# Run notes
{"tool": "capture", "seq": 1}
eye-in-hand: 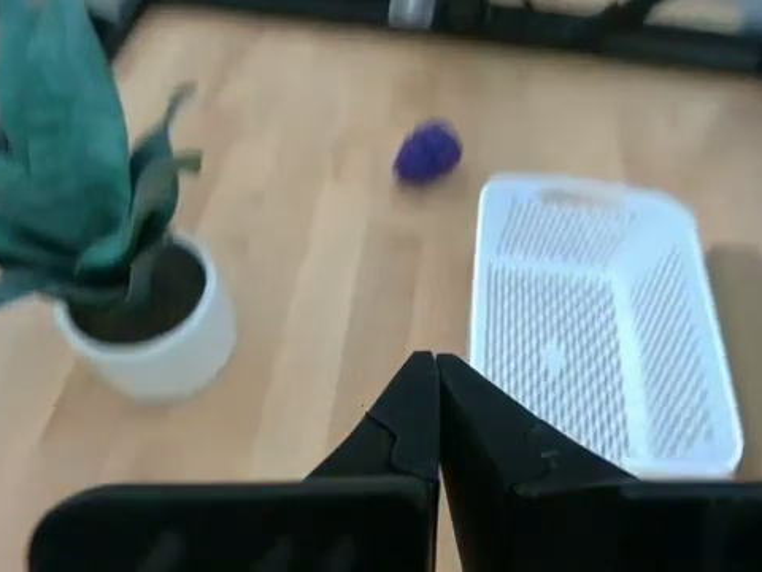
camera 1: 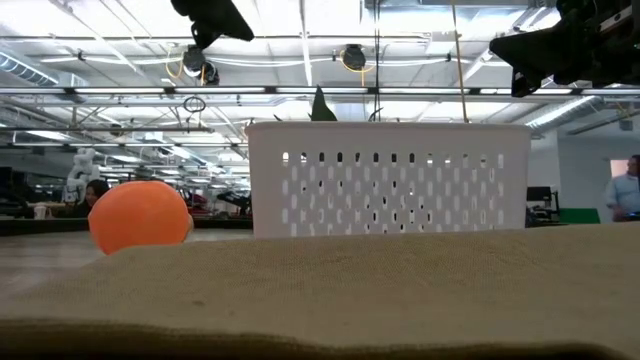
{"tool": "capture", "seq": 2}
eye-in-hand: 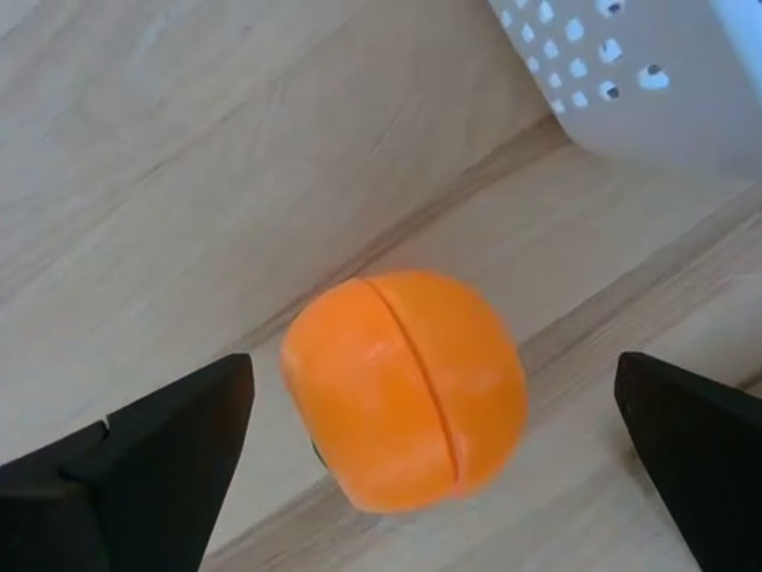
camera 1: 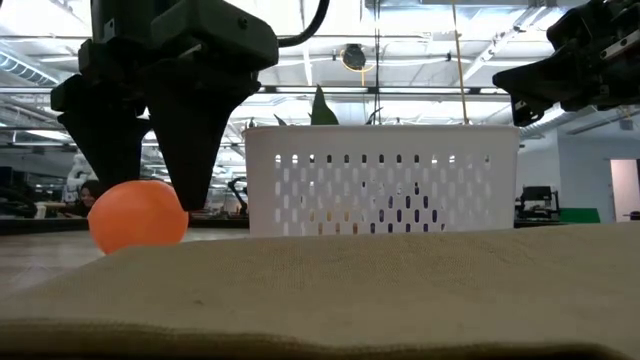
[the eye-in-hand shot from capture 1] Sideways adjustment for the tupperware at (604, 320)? 15.4 cm right.
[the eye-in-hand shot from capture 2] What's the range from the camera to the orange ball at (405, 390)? Roughly 9.7 cm.
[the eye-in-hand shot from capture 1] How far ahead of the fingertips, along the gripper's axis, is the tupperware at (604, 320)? Roughly 27.5 cm.
